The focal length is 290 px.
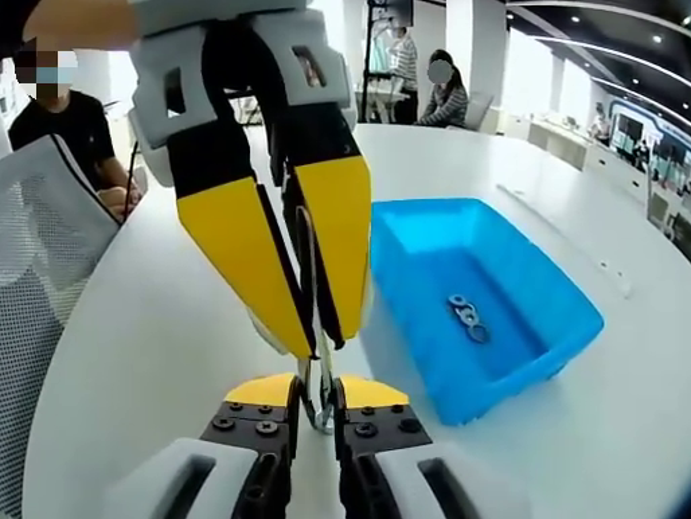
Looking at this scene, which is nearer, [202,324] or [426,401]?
[426,401]

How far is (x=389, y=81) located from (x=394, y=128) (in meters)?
1.625

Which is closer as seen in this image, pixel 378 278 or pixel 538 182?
pixel 378 278

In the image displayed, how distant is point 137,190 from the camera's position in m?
0.690

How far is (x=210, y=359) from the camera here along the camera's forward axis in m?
0.155

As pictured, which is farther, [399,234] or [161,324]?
[399,234]

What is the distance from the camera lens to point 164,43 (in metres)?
0.068

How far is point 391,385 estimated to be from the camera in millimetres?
154

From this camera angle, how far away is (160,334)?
0.535 feet

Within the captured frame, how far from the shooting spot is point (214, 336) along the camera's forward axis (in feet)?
0.556

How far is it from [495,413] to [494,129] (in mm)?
4144

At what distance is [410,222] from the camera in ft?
0.764

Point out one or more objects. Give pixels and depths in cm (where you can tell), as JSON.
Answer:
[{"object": "container", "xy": [531, 322], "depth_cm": 18.4}, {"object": "thin metal tweezers", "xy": [324, 361]}]

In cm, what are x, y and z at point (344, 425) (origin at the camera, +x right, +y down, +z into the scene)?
(0.1, 5.0, 7.5)

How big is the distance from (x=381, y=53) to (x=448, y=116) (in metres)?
0.696

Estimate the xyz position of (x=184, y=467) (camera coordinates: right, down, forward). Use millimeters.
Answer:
(-35, 48, 44)

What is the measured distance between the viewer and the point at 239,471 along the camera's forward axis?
1.81 inches

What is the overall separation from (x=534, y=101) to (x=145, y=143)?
571.7 cm
